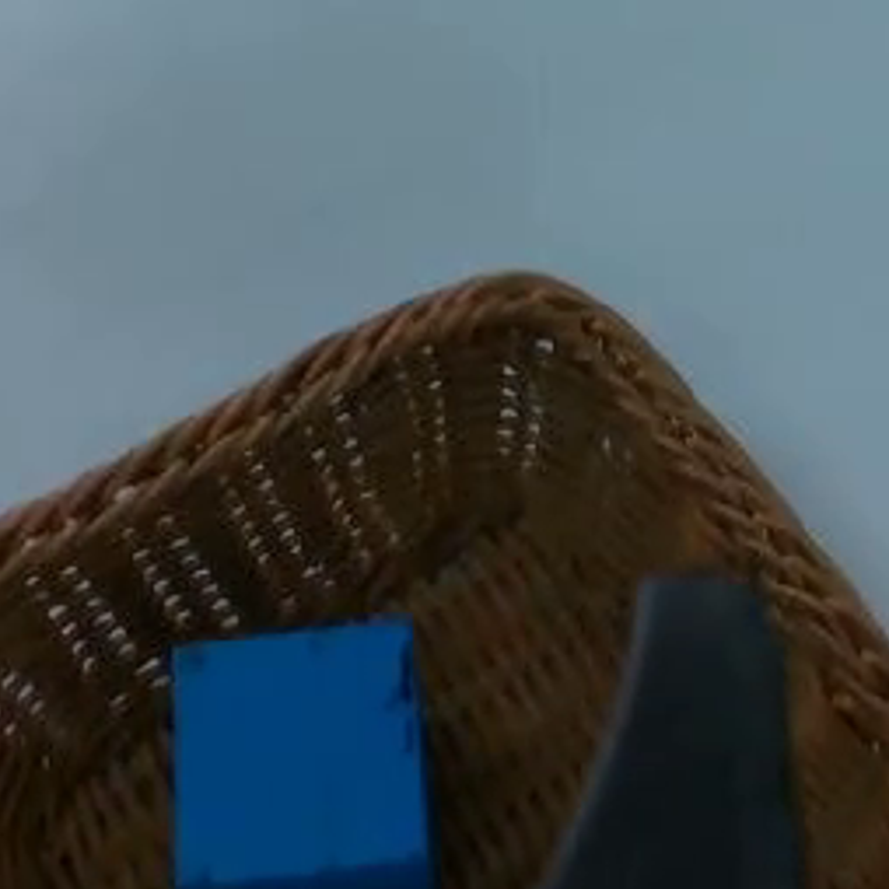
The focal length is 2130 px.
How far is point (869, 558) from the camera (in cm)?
50.7
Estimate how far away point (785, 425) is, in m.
0.53
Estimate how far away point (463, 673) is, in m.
0.48
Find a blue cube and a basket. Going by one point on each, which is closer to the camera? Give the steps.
Blue cube: at (302, 817), depth ~ 41.2 cm
Basket: at (474, 463), depth ~ 49.6 cm
Depths: 41.2 < 49.6
Closer: blue cube
